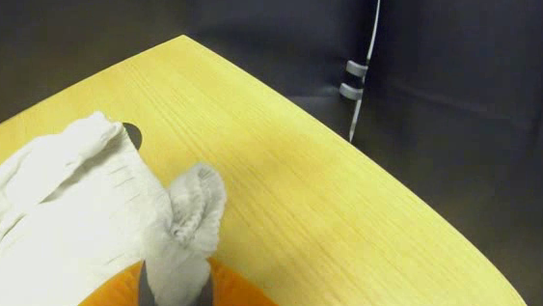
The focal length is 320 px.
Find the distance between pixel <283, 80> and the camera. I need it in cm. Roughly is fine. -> 46 centimeters
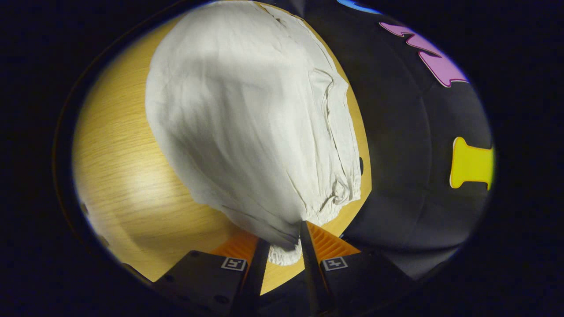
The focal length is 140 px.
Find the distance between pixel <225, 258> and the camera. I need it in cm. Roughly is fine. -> 6 centimeters
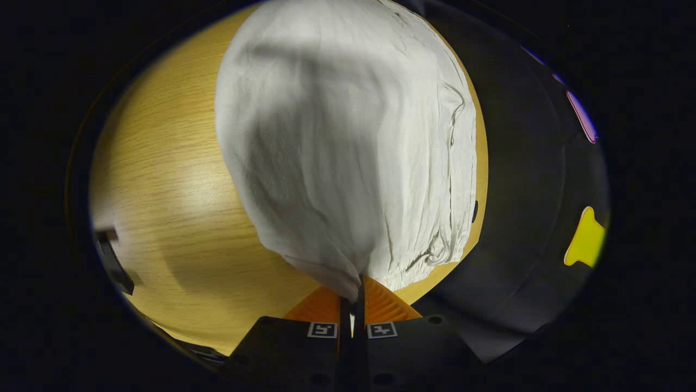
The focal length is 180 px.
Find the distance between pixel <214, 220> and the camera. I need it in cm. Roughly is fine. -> 8 centimeters
